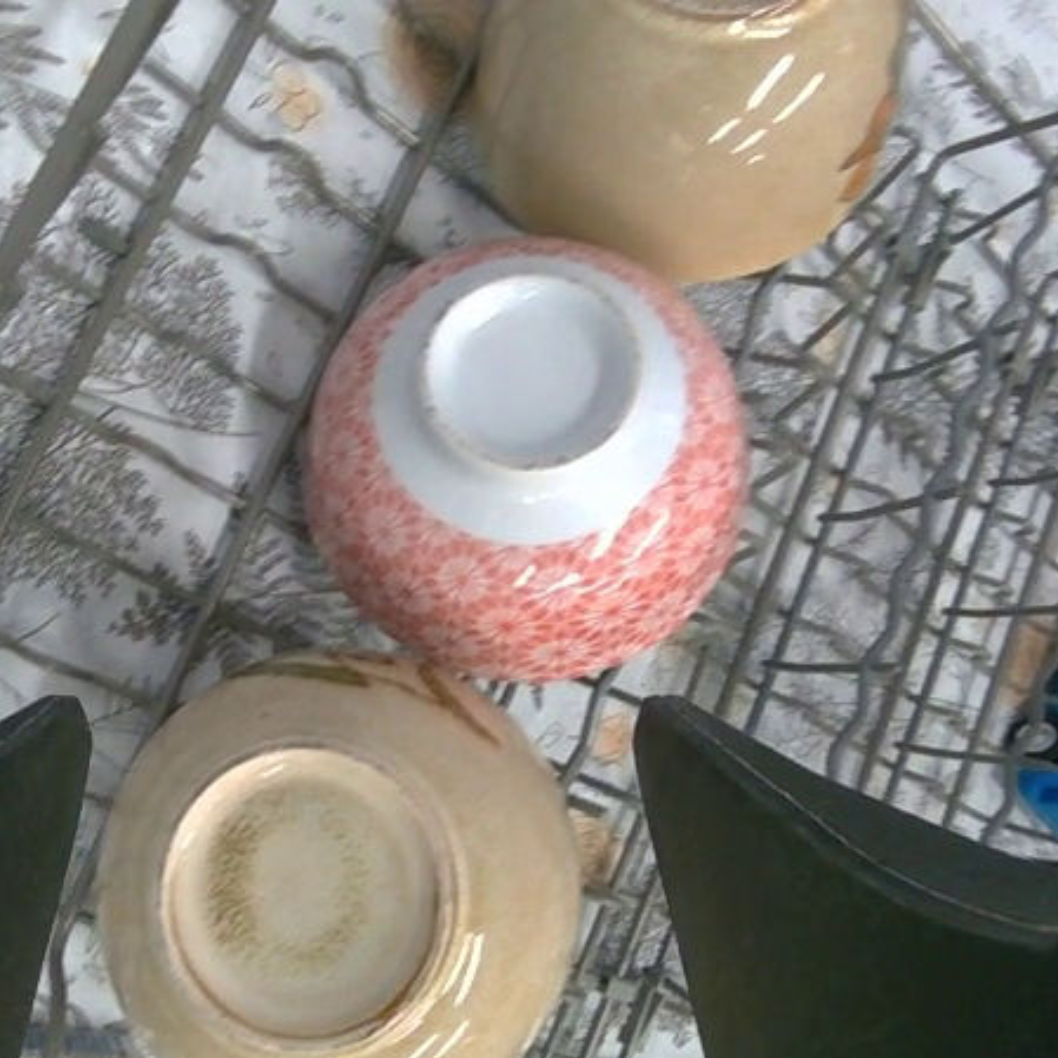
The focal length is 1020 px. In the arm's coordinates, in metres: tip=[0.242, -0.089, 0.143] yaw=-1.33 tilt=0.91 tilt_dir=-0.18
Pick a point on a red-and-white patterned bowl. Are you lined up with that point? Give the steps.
Red-and-white patterned bowl: at (526, 425)
Going straight down, the gripper lands at: (137, 615)
Error right in the image ≈ 0.061 m
Error up in the image ≈ 0.046 m
Image right, in the arm's axes = (cos(yaw), sin(yaw)) = (cos(-1.33), sin(-1.33)) = (0.238, -0.971)
Image up, in the arm's axes = (-sin(yaw), cos(yaw)) = (0.971, 0.238)
Move = error right × image right + error up × image up = 0.061 × (0.238, -0.971) + 0.046 × (0.971, 0.238) = (0.059, -0.048) m
New position = tip + move = (0.242, -0.089) + (0.059, -0.048) = (0.301, -0.137) m
Distance to move = √(0.059² + (-0.048)²) = 0.076 m
Lined up (within 0.02 m)? 0.076 ≥ 0.02, so no
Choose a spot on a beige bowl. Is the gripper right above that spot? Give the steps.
Beige bowl: at (338, 858)
Going straight down, the gripper lands at: (137, 615)
Error right in the image ≈ 0.015 m
Error up in the image ≈ -0.040 m
Image right, in the arm's axes = (cos(yaw), sin(yaw)) = (cos(-1.33), sin(-1.33)) = (0.238, -0.971)
Image up, in the arm's axes = (-sin(yaw), cos(yaw)) = (0.971, 0.238)
Move = error right × image right + error up × image up = 0.015 × (0.238, -0.971) + (-0.040) × (0.971, 0.238) = (-0.035, -0.024) m
New position = tip + move = (0.242, -0.089) + (-0.035, -0.024) = (0.207, -0.113) m
Distance to move = √((-0.035)² + (-0.024)²) = 0.042 m
Lined up (within 0.02 m)? 0.042 ≥ 0.02, so no
